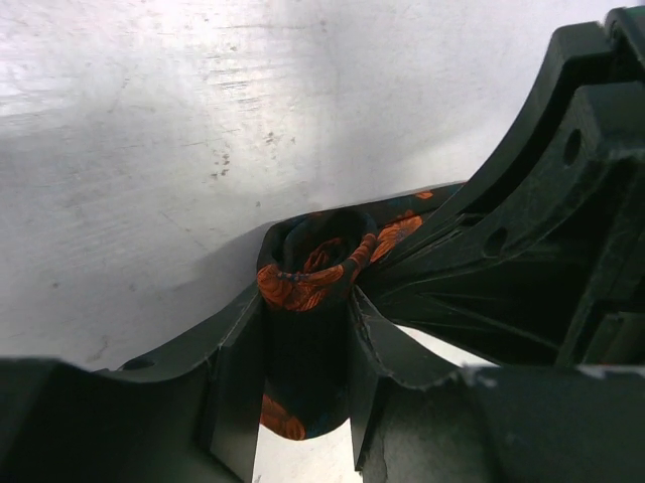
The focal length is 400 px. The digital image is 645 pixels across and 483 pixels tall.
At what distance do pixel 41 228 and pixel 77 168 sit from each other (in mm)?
21

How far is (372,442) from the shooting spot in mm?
79

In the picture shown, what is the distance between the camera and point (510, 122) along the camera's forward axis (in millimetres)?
314

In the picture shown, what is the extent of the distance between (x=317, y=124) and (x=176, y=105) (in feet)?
0.22

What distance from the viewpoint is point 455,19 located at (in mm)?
243

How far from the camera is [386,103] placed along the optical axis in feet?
0.70

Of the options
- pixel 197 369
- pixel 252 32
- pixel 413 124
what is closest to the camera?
pixel 197 369

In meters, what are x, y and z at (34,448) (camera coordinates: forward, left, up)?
(0.035, 0.026, -0.018)

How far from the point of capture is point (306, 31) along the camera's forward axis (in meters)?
0.17

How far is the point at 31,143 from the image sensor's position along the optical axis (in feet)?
0.37

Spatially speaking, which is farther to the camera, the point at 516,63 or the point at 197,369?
the point at 516,63

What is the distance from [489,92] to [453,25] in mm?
63

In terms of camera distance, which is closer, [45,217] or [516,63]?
[45,217]

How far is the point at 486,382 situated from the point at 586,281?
8.6cm

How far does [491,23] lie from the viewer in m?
0.27

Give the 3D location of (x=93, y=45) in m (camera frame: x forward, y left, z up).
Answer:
(0.120, 0.070, 0.061)

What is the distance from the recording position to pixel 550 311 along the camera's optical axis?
0.12 metres

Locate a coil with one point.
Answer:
(312, 264)
